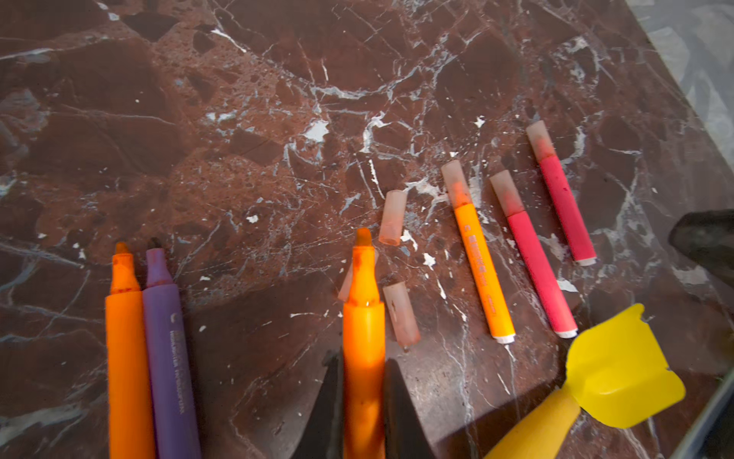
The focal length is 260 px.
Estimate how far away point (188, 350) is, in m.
0.140
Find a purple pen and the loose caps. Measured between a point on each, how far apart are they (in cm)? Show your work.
Purple pen: pixel (166, 337), depth ≈ 12.8 cm
Loose caps: pixel (393, 216), depth ≈ 18.3 cm
Gap in the image plane ≈ 13.2 cm
Depth gap = 18.3 - 12.8 = 5.5 cm
Straight-line distance = √(gap in the image plane² + depth gap²) = √(13.2² + 5.5²) = 14.3 cm
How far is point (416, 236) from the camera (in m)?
0.197
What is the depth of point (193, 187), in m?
0.161
